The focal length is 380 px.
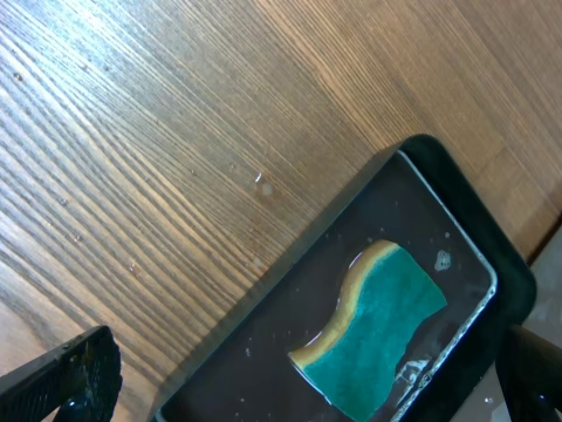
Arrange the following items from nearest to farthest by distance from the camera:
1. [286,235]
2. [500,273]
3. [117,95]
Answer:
[117,95] < [286,235] < [500,273]

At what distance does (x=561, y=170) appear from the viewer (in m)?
0.348

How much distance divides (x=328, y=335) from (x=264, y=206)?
0.336ft

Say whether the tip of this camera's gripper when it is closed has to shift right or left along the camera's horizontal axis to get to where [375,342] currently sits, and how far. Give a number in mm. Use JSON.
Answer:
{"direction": "right", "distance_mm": 61}

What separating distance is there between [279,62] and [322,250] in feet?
0.443

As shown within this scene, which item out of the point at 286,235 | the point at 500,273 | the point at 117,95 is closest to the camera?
the point at 117,95

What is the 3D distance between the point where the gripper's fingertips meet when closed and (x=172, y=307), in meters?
0.179

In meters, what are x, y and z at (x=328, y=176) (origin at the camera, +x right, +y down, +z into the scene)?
(0.035, -0.025, 0.278)

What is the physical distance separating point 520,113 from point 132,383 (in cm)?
37.9

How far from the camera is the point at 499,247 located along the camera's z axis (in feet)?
0.984

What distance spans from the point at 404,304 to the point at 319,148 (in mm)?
128

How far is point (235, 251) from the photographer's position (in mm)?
263

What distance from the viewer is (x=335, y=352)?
0.844ft

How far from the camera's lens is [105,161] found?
0.774 feet

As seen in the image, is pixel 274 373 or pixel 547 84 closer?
pixel 274 373

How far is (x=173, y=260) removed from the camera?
252 millimetres

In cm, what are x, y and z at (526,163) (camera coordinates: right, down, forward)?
(22.7, -4.4, 33.4)

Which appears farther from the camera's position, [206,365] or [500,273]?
[500,273]

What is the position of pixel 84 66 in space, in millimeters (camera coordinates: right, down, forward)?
(-114, -84, 229)

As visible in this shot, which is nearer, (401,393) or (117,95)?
(117,95)

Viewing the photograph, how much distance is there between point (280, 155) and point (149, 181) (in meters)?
0.087

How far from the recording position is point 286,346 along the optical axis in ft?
0.901

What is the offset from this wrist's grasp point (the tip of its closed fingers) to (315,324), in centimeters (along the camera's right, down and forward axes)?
(2.0, 5.0, 18.4)

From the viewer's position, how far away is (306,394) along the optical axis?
11.10 inches

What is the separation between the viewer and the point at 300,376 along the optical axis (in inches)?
10.99

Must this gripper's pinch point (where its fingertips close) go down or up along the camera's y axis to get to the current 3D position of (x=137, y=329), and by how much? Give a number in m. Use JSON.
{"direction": "down", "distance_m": 0.042}

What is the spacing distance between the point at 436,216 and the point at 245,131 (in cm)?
16.8
